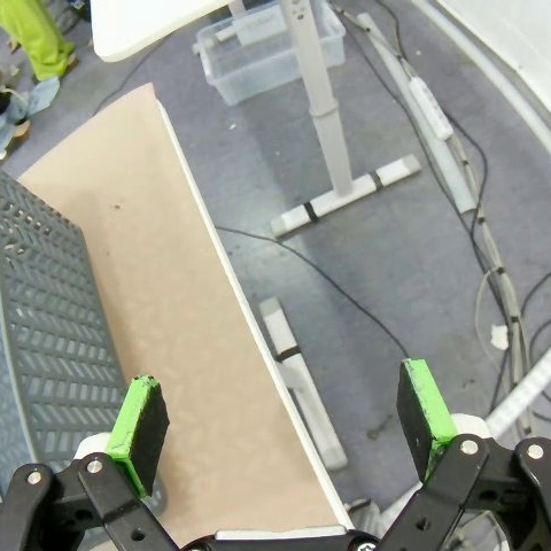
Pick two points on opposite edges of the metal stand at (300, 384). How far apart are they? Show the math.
True span ≈ 52.1 cm
Endpoints: (264, 302), (337, 468)
Span in the image = √((337 − 264)² + (468 − 302)²) = 181 px
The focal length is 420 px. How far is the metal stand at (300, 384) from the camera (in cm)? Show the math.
Depth = focal length × true span ÷ span in the image = 420 × 52.1 ÷ 181 = 120.9 cm
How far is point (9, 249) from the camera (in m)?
0.237
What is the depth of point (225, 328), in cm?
30.5
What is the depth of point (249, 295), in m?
1.262
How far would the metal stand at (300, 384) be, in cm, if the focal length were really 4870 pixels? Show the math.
Depth = focal length × true span ÷ span in the image = 4870 × 52.1 ÷ 181 = 1401.8 cm
